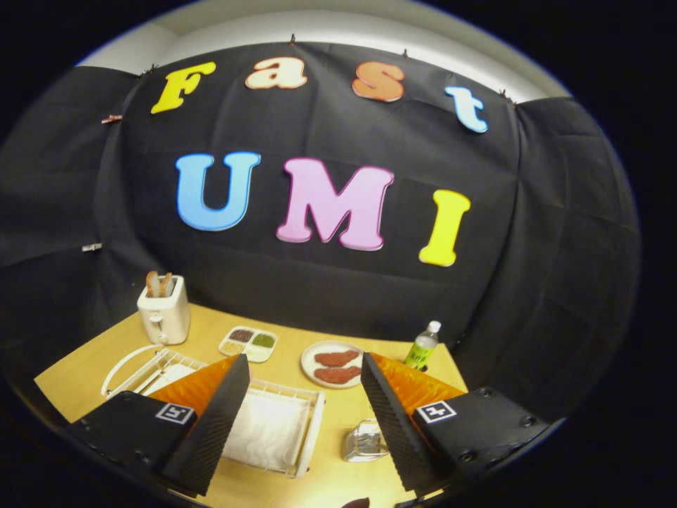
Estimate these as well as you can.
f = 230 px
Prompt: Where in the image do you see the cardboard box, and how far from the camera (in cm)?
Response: This photo doesn't show any cardboard box.

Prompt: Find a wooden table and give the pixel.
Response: (289, 345)

